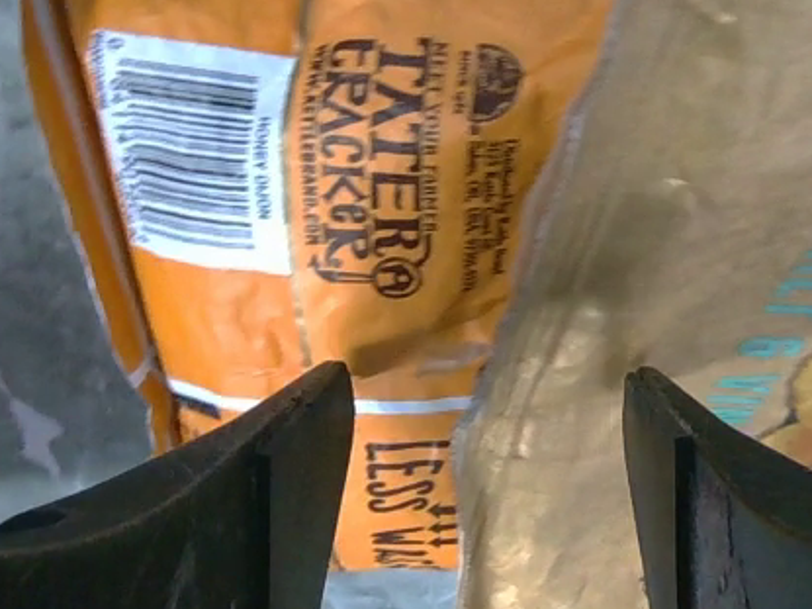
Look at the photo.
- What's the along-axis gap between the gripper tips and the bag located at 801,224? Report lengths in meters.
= 0.011
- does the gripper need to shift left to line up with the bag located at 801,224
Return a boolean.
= False
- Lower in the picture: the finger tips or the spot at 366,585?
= The spot at 366,585
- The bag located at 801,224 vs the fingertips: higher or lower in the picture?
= Higher
